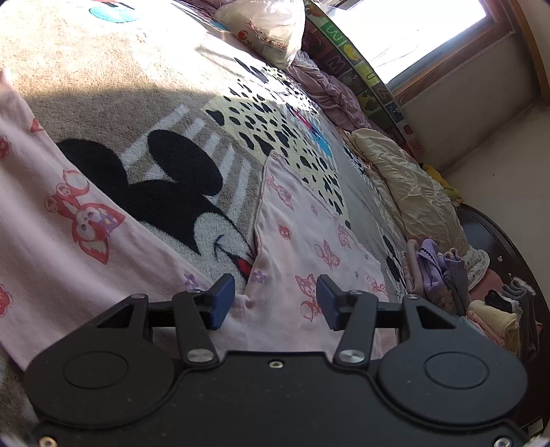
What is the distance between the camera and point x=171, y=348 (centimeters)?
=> It's about 10.4 cm away.
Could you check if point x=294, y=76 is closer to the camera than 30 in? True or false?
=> false
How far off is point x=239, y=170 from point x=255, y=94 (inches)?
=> It comes to 11.3 in.
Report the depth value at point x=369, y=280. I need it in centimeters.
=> That's 37.4 cm.
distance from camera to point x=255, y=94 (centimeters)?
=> The camera is 46.6 cm from point x=255, y=94.
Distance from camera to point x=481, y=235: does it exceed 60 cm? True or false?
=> true
